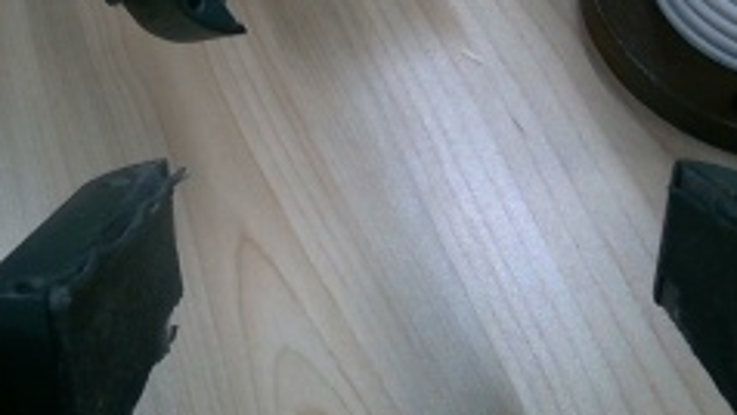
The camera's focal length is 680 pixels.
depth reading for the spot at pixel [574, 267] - 16.9 centimeters
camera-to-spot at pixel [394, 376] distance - 16.0 centimeters
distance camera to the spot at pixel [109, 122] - 19.1 centimeters
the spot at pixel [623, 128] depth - 18.4 centimeters
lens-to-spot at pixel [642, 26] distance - 18.3 centimeters
